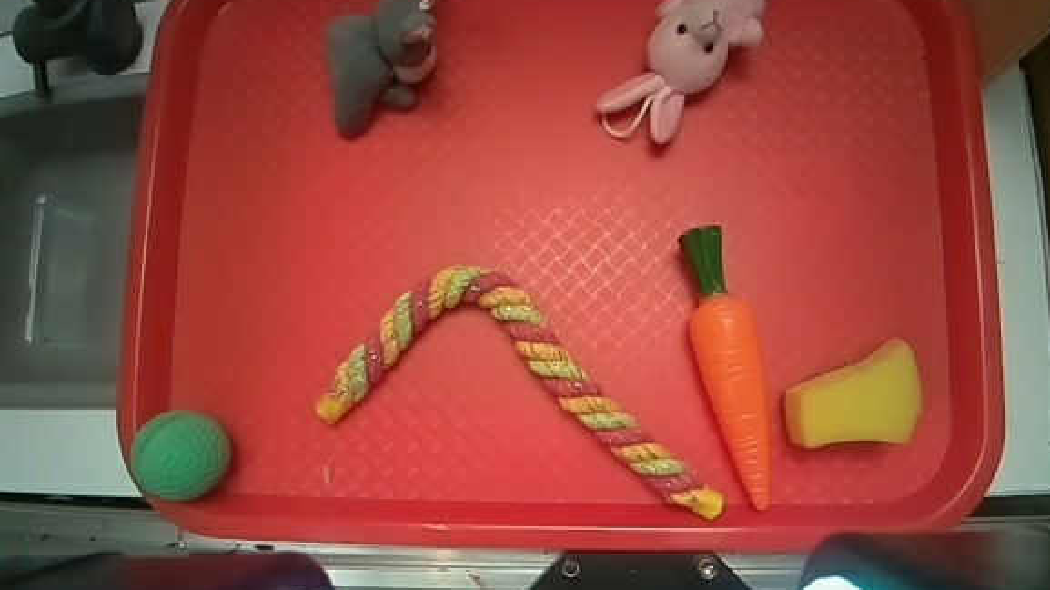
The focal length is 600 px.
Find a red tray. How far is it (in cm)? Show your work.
Location: (834, 155)
Opposite edges: (133, 240), (990, 240)
Span in the image = 990 - 133 = 857 px
Physical span ≈ 42.7 cm
Distance = focal length * physical span / span in the image = 600 * 42.7 / 857 = 29.9 cm
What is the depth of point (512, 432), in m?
0.291
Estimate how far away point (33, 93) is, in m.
0.312
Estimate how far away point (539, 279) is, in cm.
29.8
